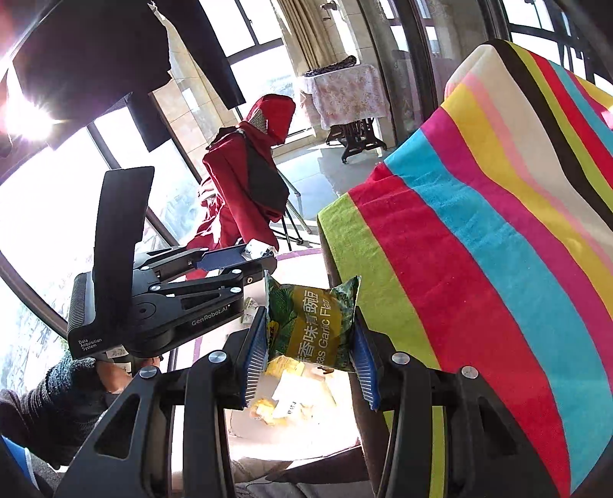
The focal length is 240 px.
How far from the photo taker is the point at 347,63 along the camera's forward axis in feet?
4.19

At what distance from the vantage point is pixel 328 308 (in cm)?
10.8

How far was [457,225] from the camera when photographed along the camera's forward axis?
18.6cm

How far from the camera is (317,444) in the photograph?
26.4 centimetres

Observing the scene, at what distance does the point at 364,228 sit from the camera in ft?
0.73

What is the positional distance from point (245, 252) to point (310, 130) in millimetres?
2447

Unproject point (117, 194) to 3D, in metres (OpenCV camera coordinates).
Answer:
(-0.088, -0.028, 0.080)

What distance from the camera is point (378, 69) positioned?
4.099ft

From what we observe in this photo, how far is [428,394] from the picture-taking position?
0.187 ft

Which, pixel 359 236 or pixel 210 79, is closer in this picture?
pixel 359 236

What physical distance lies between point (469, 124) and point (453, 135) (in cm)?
2.7

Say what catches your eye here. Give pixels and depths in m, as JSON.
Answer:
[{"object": "striped cloth", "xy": [479, 249], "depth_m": 0.161}]

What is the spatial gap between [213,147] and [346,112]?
1.14m

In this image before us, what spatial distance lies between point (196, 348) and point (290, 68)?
2.39m

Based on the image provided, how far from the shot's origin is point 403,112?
4.877 ft

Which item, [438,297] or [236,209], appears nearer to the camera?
[438,297]

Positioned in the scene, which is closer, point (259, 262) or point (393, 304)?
point (393, 304)

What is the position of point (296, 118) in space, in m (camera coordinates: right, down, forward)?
(-0.124, -1.490, 2.267)
